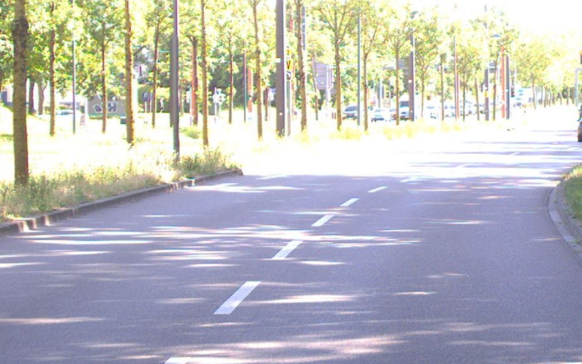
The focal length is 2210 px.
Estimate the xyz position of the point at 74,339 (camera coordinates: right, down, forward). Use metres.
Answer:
(-1.42, 1.03, 14.61)

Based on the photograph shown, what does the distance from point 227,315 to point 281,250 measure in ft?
23.6

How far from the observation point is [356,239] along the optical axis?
84.0 feet

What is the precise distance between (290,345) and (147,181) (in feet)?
71.8

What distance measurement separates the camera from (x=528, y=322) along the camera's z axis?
16015 millimetres

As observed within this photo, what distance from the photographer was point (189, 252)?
2307 centimetres

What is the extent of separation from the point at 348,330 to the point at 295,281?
13.8 feet

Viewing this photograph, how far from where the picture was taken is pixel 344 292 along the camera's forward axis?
60.3 feet

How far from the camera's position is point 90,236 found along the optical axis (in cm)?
2511

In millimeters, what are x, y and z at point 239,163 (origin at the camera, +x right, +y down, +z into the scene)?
(-1116, -391, 47842)

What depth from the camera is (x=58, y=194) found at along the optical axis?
1169 inches

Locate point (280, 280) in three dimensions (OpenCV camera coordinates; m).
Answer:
(-0.09, 0.86, 19.45)

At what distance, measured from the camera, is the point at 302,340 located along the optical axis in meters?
14.6

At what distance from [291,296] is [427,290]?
1.39 metres

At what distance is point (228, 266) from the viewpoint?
21.1 m

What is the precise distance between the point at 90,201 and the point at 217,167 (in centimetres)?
1402

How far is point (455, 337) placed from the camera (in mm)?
14966

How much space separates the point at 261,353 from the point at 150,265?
24.3 ft
